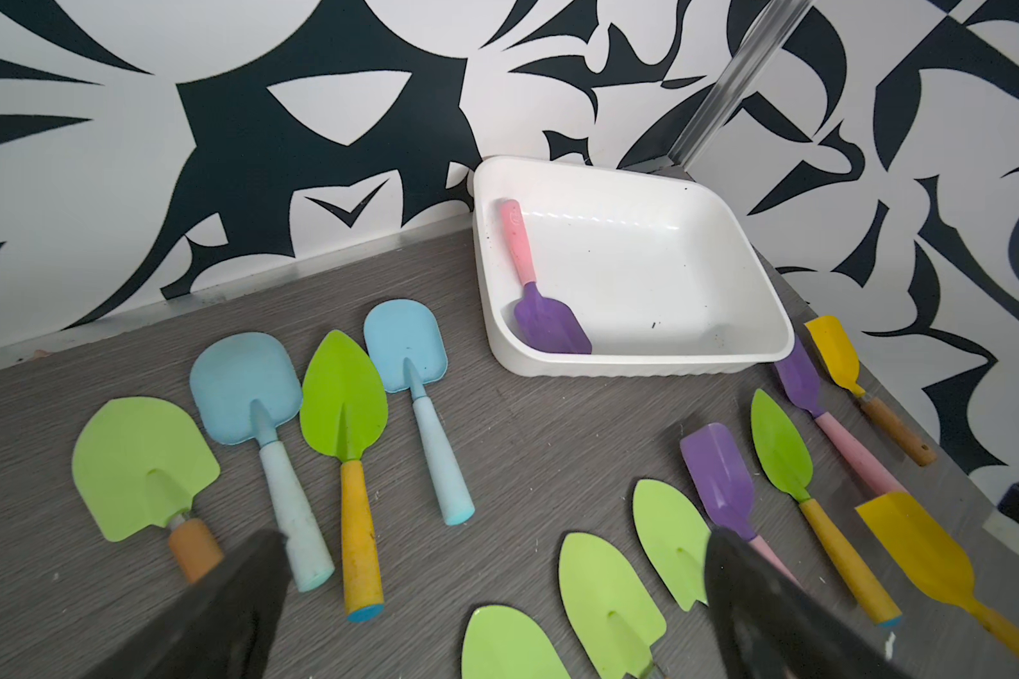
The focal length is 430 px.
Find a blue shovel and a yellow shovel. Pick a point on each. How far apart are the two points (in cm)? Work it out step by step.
Blue shovel: at (406, 350), depth ≈ 40.9 cm
Yellow shovel: at (919, 545), depth ≈ 39.5 cm
Gap across the image ≈ 50.2 cm
Depth gap = 40.9 - 39.5 = 1.4 cm
Total distance = √(gap across the image² + depth gap²) = √(50.2² + 1.4²) = 50.2 cm
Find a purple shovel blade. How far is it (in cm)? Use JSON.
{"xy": [710, 449], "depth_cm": 43.1}
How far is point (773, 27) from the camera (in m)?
0.60
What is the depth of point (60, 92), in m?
0.26
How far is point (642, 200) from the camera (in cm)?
57.2
